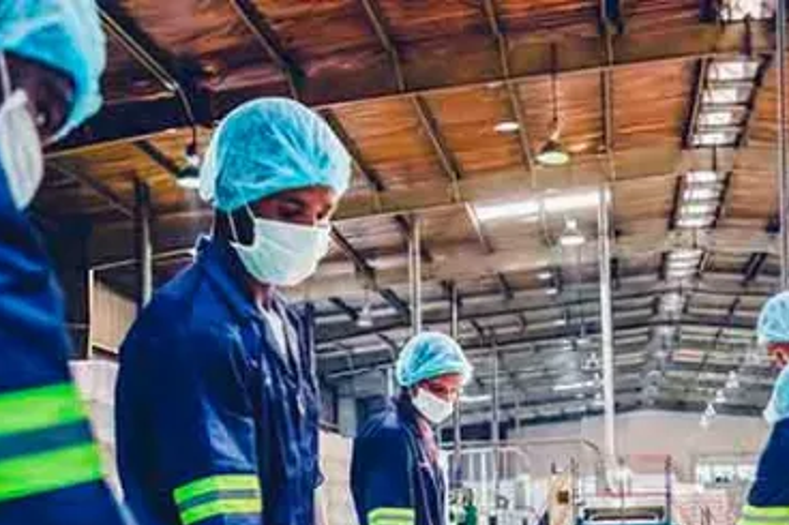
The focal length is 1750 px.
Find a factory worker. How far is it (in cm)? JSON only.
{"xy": [245, 421], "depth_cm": 243.1}
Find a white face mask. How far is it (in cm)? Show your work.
Location: (18, 142)
Edges: (1, 54), (26, 206)
Span in the image = √((26 - 1)² + (206 - 54)²) = 154 px
Actual span ≈ 13.6 cm
Depth = focal length · actual span / span in the image = 1750 · 13.6 / 154 = 154.5 cm
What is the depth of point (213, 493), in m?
2.330
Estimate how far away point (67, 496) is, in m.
1.373
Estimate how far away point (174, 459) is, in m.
2.342
